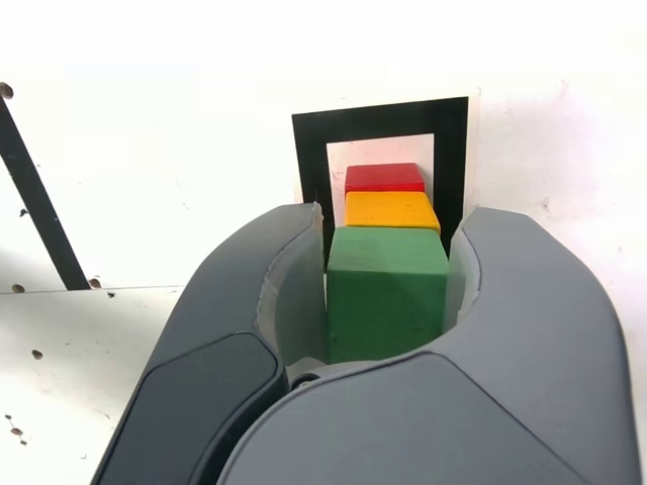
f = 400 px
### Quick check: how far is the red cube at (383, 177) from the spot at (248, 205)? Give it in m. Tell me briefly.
Best guess: 0.090 meters.

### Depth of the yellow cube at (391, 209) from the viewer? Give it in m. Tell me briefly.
Estimated at 0.175 meters.

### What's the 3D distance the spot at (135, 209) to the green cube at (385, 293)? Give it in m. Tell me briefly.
Roughly 0.199 meters in a straight line.

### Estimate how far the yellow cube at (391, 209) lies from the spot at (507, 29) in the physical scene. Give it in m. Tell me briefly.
Close to 0.113 meters.

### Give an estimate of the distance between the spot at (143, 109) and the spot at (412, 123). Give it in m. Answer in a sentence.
It's about 0.156 meters.

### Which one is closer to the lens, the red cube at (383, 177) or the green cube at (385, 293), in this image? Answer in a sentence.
It's the green cube.

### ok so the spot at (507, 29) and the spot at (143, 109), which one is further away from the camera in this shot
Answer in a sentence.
The spot at (143, 109) is further away.

